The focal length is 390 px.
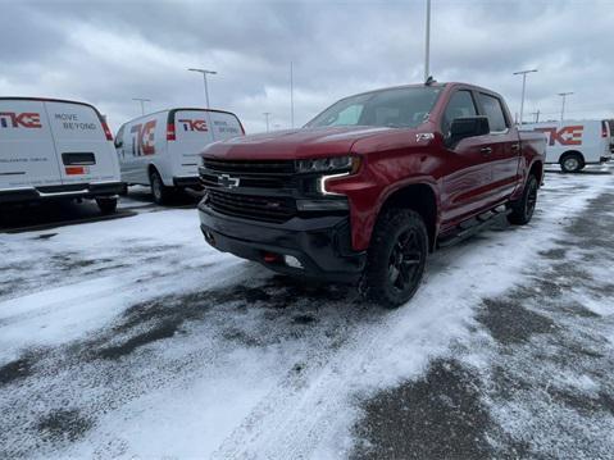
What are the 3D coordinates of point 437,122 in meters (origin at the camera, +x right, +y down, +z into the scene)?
(1.16, -0.96, 3.34)

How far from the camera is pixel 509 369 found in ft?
7.46

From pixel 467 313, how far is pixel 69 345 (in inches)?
115

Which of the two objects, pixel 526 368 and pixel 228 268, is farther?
pixel 228 268

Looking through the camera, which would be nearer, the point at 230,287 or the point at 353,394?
the point at 353,394

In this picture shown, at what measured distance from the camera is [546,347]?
2.48 meters

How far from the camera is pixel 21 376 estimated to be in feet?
8.35

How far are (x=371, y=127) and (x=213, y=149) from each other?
1.33 metres

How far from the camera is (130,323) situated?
316 centimetres

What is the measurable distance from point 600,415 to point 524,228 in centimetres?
461

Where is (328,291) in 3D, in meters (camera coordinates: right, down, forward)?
(0.21, 0.57, 3.61)

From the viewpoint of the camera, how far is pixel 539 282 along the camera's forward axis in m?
3.60

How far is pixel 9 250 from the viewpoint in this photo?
5396 mm

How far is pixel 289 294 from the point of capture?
11.7 feet

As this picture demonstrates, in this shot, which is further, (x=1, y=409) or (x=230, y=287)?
(x=230, y=287)

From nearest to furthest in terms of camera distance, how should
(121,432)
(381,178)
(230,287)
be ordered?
1. (121,432)
2. (381,178)
3. (230,287)

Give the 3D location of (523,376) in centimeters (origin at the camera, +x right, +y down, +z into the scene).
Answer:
(130, 88, 221)

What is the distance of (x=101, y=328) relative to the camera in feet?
10.2

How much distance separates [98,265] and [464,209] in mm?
4079

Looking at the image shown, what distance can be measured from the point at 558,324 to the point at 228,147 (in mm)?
2870

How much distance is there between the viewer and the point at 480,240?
5.25 meters

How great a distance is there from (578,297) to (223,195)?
126 inches

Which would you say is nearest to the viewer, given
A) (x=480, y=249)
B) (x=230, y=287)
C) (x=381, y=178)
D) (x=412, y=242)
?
(x=381, y=178)
